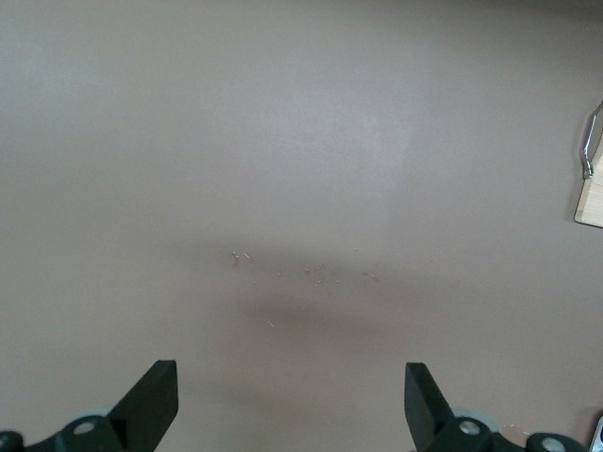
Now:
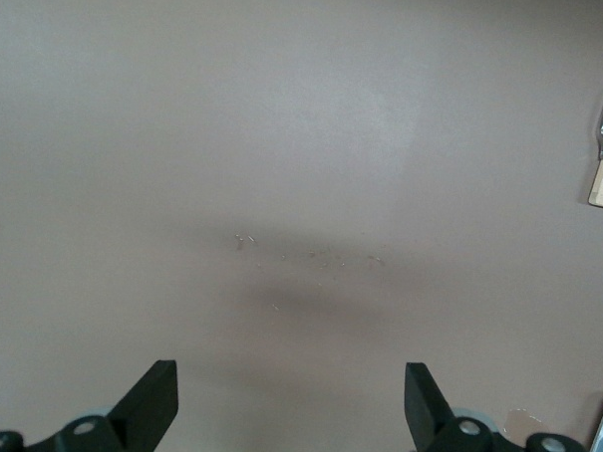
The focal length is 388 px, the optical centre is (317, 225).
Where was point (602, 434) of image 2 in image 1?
[595, 450]
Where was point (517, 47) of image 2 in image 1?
[503, 72]
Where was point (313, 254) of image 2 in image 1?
[308, 271]
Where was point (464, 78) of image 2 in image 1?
[453, 101]
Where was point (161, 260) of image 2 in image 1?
[158, 277]
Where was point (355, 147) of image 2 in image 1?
[349, 167]
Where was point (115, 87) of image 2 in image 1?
[115, 108]
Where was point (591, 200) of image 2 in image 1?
[577, 218]
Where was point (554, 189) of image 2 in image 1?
[541, 207]
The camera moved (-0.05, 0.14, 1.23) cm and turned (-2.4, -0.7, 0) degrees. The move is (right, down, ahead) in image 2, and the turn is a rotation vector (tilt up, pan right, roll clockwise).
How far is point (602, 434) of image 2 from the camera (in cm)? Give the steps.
Same point in image 1: (595, 450)
Lens distortion: small
Corrected for the turn = (595, 450) rotated by (2.4, 0.7, 0) degrees = (596, 431)
Parallax in x = 596 - 602 = -6 px, too small to triangulate
Depth: about 54.5 cm
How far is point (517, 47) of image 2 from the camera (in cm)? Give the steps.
Same point in image 1: (503, 72)
Lens distortion: small
Corrected for the turn = (503, 72) rotated by (2.4, 0.7, 0) degrees = (512, 52)
Parallax in x = 512 - 517 = -5 px, too small to triangulate
Depth: about 49.6 cm
